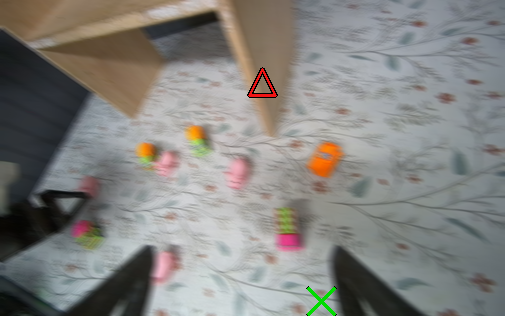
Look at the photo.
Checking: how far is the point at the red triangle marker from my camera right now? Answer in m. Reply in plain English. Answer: I'd say 0.224 m.
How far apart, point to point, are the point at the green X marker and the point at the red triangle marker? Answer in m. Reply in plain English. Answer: I get 0.256 m.
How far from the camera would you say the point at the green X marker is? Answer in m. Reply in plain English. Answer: 0.206 m.
